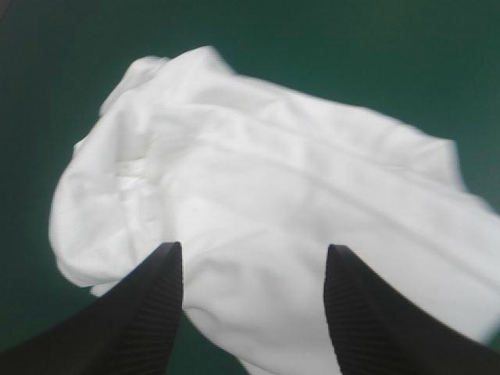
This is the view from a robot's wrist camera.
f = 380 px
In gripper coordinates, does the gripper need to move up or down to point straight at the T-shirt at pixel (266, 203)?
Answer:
down
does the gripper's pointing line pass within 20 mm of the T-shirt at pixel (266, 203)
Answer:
No
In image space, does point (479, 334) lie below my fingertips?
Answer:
Yes
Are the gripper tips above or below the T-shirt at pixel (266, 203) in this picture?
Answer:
Below
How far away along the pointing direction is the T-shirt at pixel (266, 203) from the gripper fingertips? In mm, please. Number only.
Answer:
125
